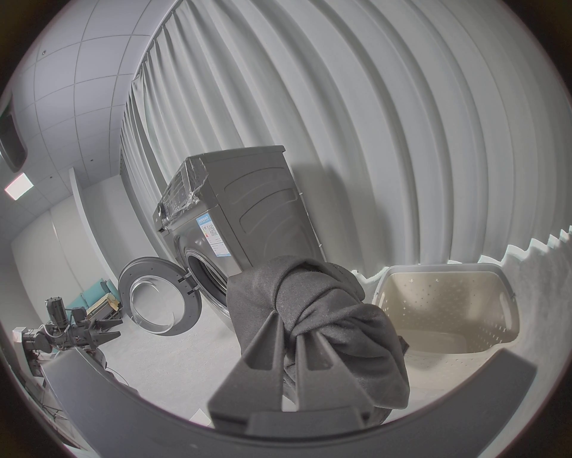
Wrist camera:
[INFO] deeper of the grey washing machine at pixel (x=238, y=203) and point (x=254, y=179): point (x=254, y=179)
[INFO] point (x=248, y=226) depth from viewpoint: 38.6 centimeters
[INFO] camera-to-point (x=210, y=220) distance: 31.8 centimeters
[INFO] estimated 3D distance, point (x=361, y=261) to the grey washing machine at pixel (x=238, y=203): 74.6 centimeters
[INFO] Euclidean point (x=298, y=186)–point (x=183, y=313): 88.8 centimeters
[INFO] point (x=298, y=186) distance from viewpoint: 76.5 centimeters
